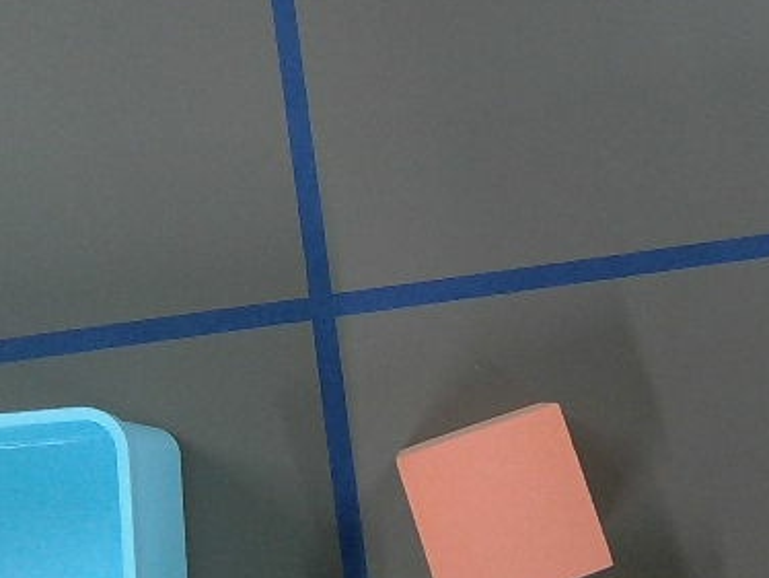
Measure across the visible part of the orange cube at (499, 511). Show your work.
Physical size ≈ 6.1 cm
Endpoints: (423, 537), (585, 483)
Size in the image = √((585 - 423)² + (537 - 483)²) = 171 px
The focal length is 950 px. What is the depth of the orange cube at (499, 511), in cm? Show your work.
Distance from the camera = focal length · physical size / size in the image = 950 · 6.1 / 171 = 33.9 cm
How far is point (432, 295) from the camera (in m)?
0.412
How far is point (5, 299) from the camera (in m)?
0.412
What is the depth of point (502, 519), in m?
0.343
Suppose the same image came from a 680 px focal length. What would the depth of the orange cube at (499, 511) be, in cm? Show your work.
Distance from the camera = focal length · physical size / size in the image = 680 · 6.1 / 171 = 24.3 cm
